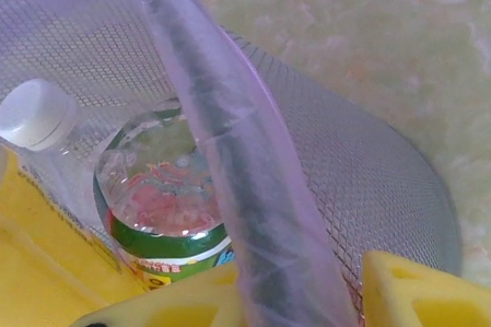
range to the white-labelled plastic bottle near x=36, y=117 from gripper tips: 16 centimeters
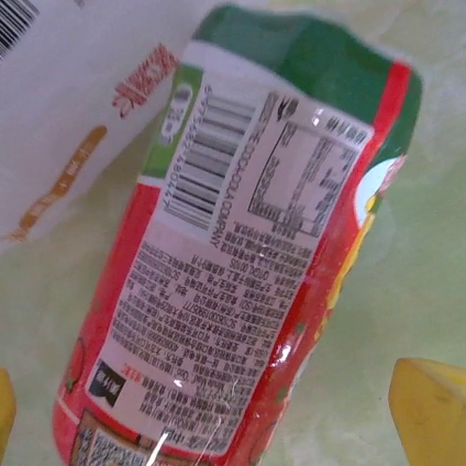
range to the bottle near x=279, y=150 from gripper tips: 5 centimeters
